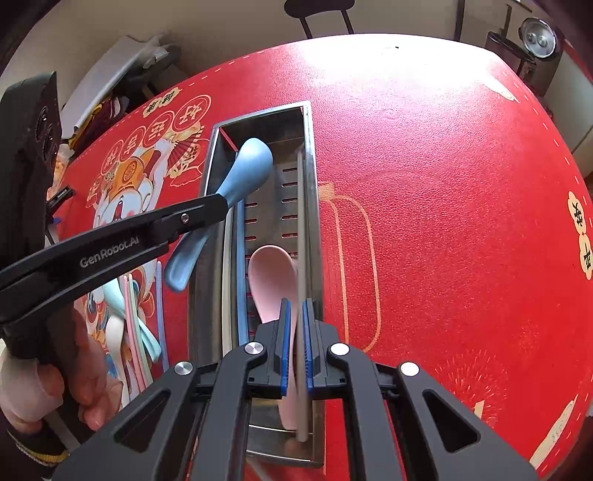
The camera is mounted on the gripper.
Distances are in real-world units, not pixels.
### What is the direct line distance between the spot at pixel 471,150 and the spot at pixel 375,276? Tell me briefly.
About 17.2 centimeters.

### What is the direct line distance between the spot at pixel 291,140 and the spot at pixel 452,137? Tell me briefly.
About 17.1 centimeters.

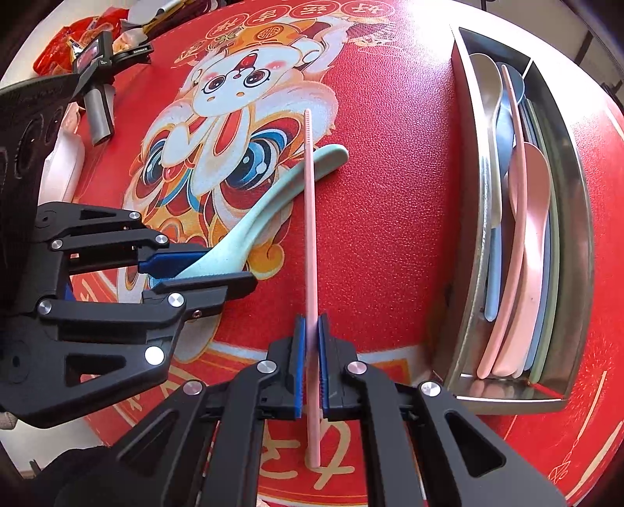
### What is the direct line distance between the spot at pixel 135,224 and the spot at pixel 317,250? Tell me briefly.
About 10.9 centimeters.

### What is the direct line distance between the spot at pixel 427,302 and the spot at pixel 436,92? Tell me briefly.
About 16.3 centimeters.

